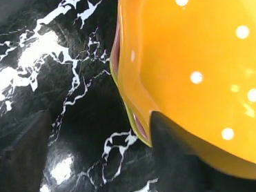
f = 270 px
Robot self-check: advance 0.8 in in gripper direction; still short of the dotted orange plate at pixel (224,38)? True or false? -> True.
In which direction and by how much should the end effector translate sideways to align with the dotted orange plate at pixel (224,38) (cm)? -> Right by 8.0 cm.
